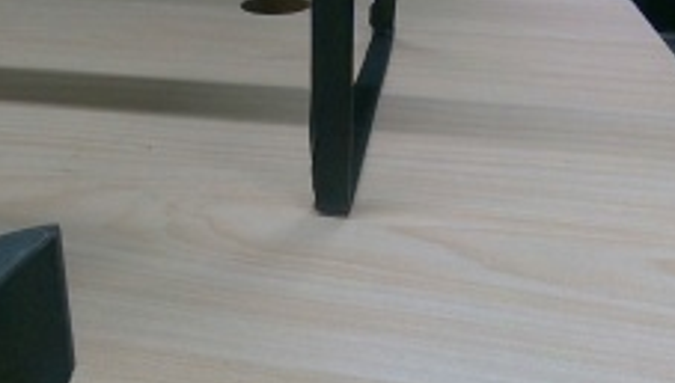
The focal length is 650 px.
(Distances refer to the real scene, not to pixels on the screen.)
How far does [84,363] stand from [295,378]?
6.5 centimetres

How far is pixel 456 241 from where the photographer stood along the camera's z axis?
255 millimetres

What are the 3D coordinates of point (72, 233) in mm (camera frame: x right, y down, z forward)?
(-105, 17, 252)

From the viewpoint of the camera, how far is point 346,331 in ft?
0.693

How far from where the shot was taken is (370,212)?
0.889ft

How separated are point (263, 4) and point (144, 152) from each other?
0.856 ft

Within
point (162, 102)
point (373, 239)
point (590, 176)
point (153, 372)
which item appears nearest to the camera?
point (153, 372)

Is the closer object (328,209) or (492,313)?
(492,313)

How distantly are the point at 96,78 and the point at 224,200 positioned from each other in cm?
16.0

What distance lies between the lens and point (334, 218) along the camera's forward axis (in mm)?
267

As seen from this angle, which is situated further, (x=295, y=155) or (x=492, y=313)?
(x=295, y=155)

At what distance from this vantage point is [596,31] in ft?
1.591

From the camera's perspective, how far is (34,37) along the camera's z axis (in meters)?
0.445

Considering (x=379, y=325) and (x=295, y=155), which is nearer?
(x=379, y=325)

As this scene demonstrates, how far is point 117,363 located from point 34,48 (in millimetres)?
305

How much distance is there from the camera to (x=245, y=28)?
1.559 ft

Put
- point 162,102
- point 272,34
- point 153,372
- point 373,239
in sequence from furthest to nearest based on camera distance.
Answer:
point 272,34 → point 162,102 → point 373,239 → point 153,372

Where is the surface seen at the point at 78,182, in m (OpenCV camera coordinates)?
(-0.114, -0.004, 0.282)

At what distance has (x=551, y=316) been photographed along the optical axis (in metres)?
0.221

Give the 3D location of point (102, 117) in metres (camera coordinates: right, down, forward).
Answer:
(-0.124, -0.039, 0.337)

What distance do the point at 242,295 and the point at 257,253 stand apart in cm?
2.4

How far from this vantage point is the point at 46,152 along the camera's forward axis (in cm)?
30.3

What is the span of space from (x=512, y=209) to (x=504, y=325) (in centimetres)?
7.3
